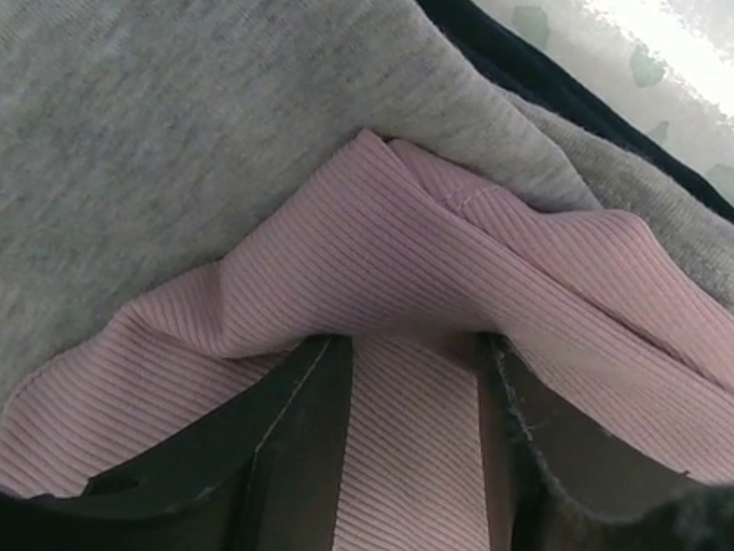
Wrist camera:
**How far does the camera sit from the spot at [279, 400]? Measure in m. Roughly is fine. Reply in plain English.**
The spot at [279, 400] lies at roughly 0.10 metres from the camera.

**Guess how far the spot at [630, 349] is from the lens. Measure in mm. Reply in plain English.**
From the lens, the spot at [630, 349] is about 134 millimetres away.

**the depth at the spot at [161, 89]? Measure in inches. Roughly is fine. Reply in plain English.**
In this image, the depth of the spot at [161, 89] is roughly 5 inches.

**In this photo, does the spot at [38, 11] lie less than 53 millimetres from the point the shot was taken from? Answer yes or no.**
No

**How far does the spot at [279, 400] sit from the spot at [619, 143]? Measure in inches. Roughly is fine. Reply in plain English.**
From the spot at [619, 143] to the spot at [279, 400] it is 4 inches.

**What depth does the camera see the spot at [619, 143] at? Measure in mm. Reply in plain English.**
From the lens, the spot at [619, 143] is about 159 millimetres away.

